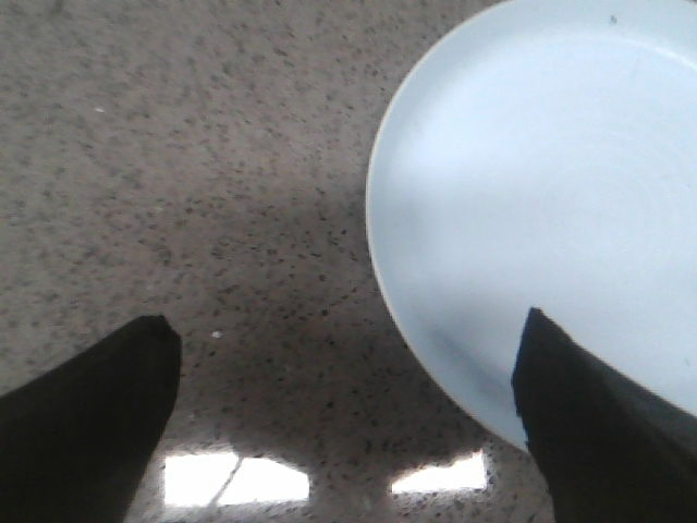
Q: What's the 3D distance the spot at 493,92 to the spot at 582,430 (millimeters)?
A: 166 millimeters
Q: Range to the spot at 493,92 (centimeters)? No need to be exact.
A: About 22 centimeters.
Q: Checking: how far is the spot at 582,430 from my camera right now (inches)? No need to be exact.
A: Its depth is about 3 inches.
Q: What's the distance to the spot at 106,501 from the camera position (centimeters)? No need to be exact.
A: 8 centimeters.
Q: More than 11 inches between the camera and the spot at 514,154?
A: No.
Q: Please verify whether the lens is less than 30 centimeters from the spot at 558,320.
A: Yes.
